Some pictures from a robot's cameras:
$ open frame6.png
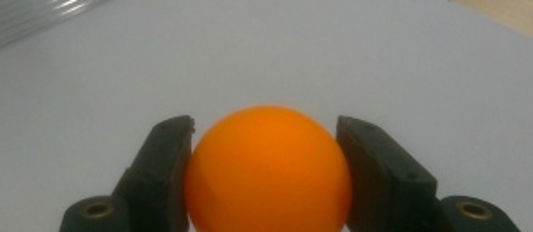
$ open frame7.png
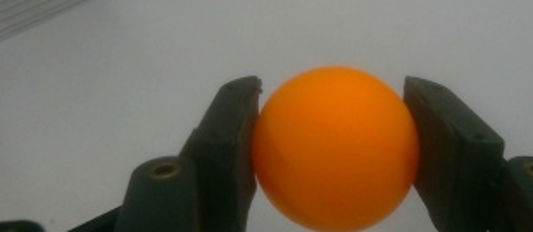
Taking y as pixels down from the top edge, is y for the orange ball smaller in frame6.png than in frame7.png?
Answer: no
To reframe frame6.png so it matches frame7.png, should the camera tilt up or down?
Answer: down
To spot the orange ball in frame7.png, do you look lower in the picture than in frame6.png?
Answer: no
